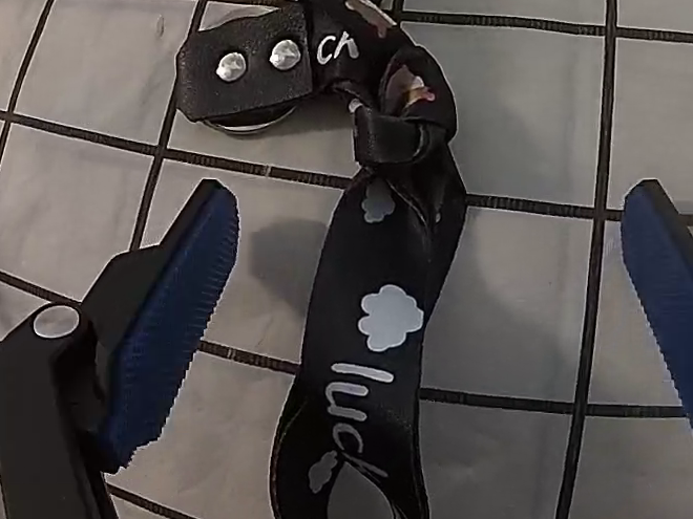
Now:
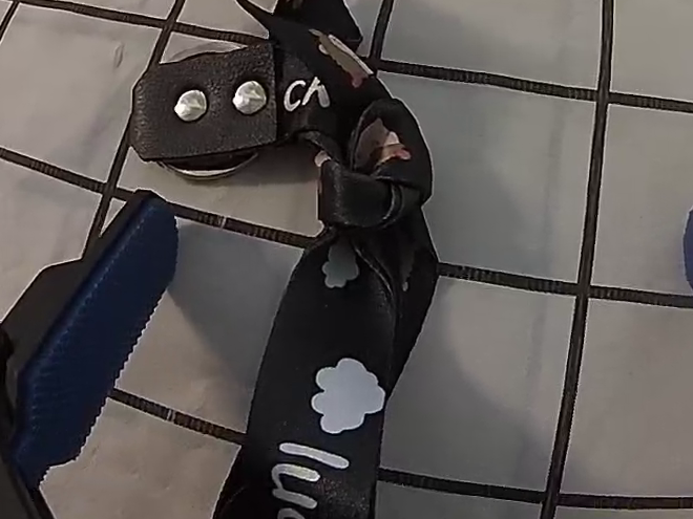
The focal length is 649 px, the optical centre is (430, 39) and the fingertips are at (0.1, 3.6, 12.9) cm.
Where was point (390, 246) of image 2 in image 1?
[421, 180]
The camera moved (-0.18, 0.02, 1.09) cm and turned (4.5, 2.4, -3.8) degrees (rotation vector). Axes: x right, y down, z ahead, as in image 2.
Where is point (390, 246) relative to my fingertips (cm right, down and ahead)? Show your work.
Same point in image 1: (421, 180)
Lens distortion: too large to triangulate
Estimated depth ≈ 10.6 cm
Right of the camera = (x − centre x) × depth / focal length = (390 − 430) × 10.6 / 649 = -0.7 cm
Down from the camera = (y − centre y) × depth / focal length = (246 − 39) × 10.6 / 649 = 3.4 cm
From the fingertips = (right, down, depth) − fingertips = (-0.7, 3.4, 10.6) − (0.1, 3.6, 12.9) = (-0.8, -0.2, -2.3) cm
Between the fingers? yes
